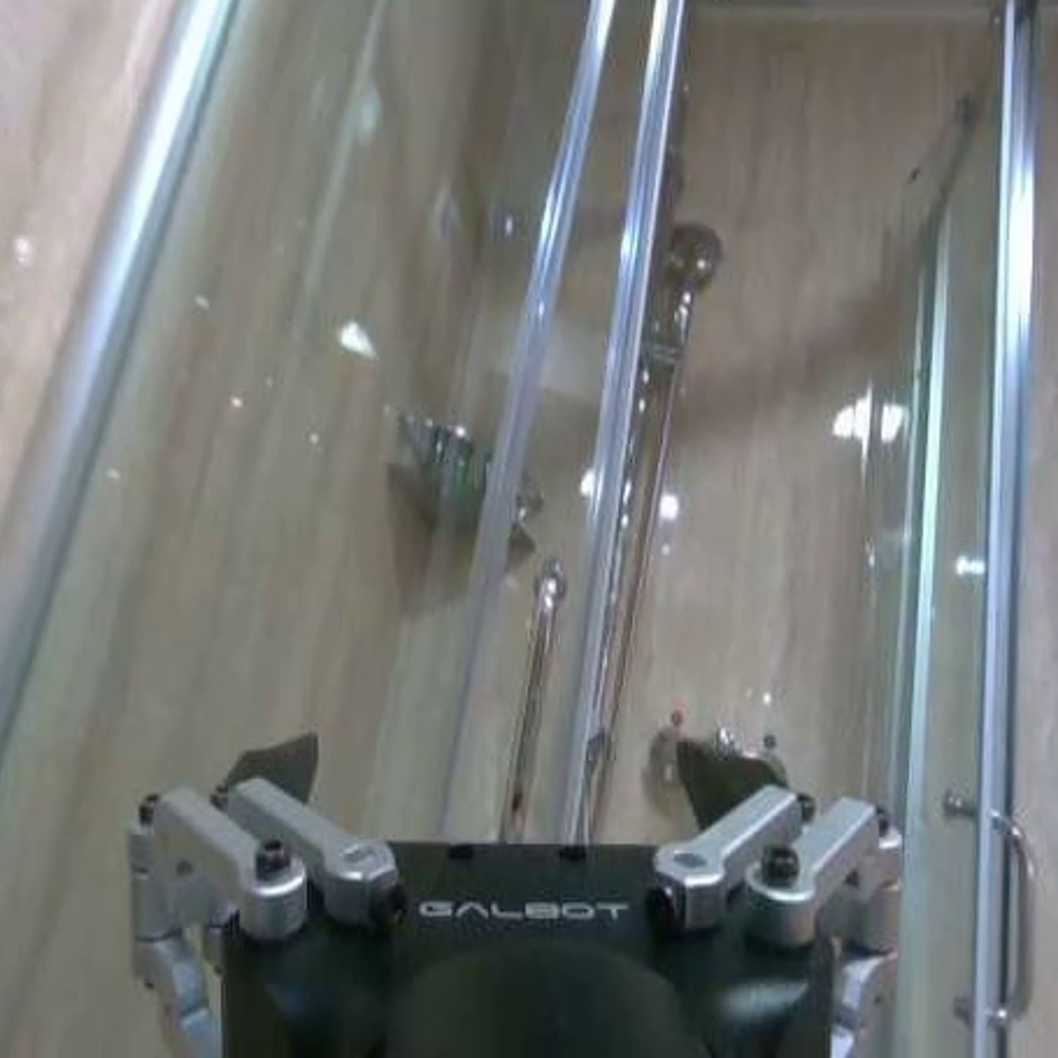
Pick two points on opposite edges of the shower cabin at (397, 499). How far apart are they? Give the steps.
Real span ≈ 93.5 cm
Opposite edges: (17, 499), (1017, 499)
Apparent span = 1017 - 17 = 1000 px
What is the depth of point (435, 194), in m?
1.27
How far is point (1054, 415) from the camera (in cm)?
114.7
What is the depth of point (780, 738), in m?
1.10
